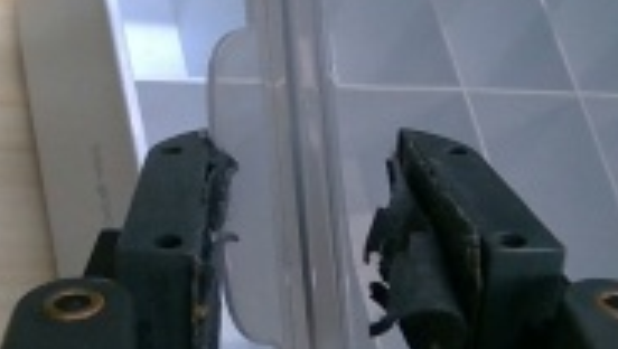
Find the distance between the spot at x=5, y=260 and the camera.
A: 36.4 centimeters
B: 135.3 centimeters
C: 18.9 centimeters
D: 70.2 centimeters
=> C
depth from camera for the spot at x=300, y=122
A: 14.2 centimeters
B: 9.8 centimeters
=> B
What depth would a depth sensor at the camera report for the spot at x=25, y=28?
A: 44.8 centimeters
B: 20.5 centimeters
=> B
